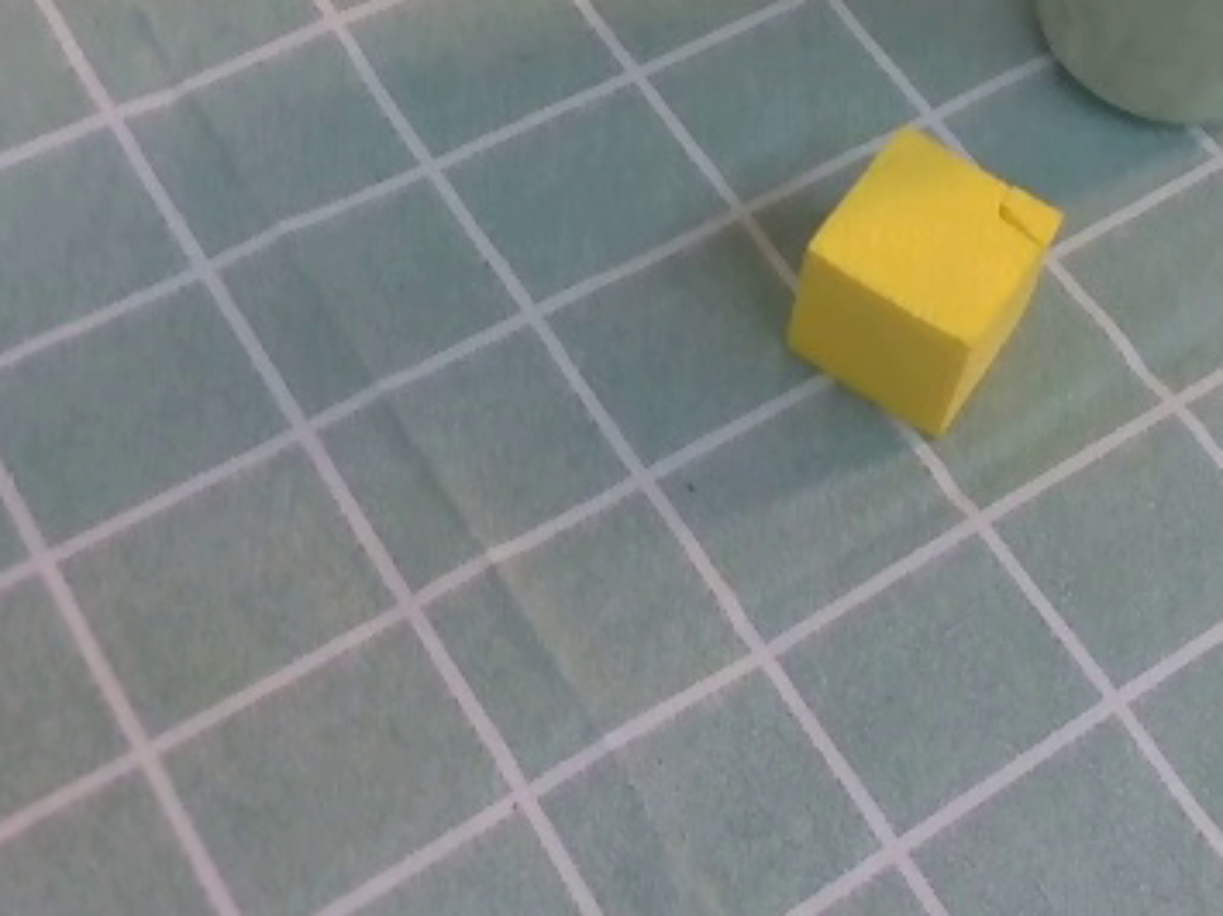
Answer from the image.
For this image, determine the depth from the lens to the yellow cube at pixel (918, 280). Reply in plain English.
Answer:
The range from the camera to the yellow cube at pixel (918, 280) is 37.0 centimeters.
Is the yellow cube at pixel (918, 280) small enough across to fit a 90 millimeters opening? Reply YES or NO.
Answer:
YES
